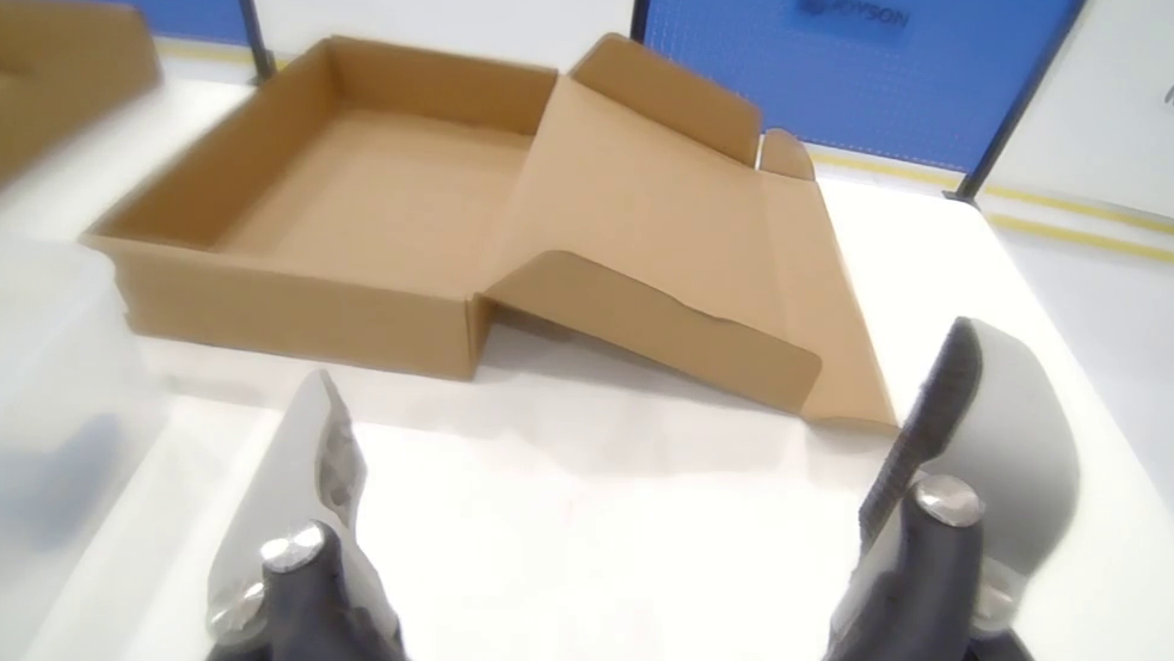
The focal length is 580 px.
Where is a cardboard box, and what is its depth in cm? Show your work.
Pixel: (380, 196)
Endpoints: (174, 165), (834, 242)
Apparent size = √((834 - 174)² + (242 - 165)²) = 664 px
True size ≈ 49.0 cm
Distance from the camera = focal length × true size / apparent size = 580 × 49.0 / 664 = 42.8 cm
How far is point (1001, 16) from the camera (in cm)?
201.2
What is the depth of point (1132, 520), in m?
0.341
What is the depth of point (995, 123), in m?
2.298
